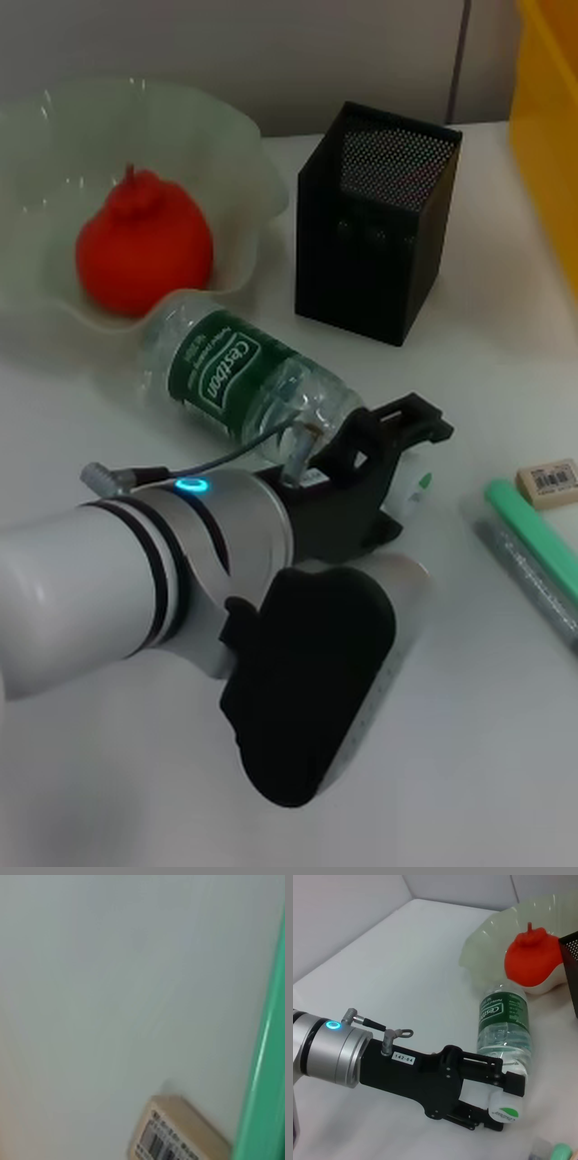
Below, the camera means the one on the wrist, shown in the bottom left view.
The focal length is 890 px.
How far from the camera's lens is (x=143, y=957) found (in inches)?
10.84

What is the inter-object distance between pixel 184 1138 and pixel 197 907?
66 mm

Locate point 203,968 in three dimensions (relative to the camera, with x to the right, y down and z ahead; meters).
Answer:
(0.017, -0.014, 0.255)

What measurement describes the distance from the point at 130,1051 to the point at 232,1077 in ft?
0.148

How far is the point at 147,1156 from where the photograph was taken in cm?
25.1

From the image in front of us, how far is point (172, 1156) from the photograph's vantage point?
243 millimetres

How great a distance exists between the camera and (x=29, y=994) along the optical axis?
325 millimetres

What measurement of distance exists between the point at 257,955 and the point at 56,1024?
0.313ft

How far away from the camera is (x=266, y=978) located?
236 millimetres

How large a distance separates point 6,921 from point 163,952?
9.5cm

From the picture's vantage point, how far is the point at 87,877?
0.985 feet

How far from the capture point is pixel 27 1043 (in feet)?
1.068

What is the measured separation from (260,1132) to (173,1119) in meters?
0.033

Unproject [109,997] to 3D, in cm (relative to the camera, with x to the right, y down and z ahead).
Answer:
(-1.1, -0.6, 28.8)

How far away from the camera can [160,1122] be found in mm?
247

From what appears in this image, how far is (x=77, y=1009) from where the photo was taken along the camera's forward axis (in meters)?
0.301

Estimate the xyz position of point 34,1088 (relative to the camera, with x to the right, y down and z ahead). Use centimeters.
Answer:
(-3.9, 2.6, 32.0)

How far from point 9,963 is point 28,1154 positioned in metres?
0.073
